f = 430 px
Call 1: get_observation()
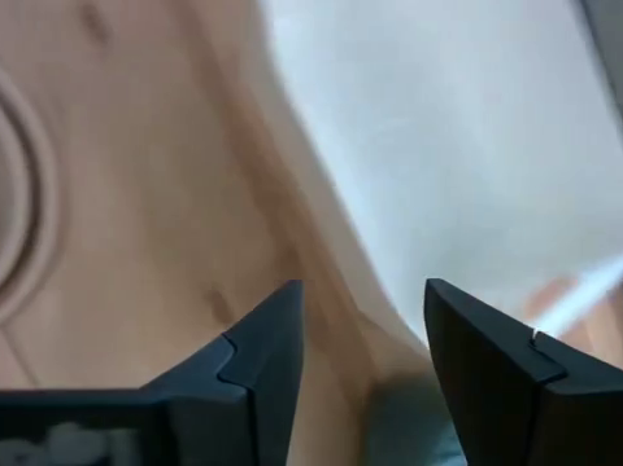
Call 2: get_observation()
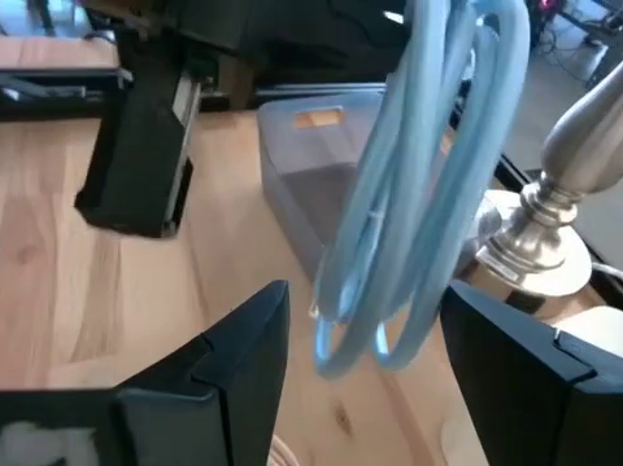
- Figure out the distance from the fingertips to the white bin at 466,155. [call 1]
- 18.3cm
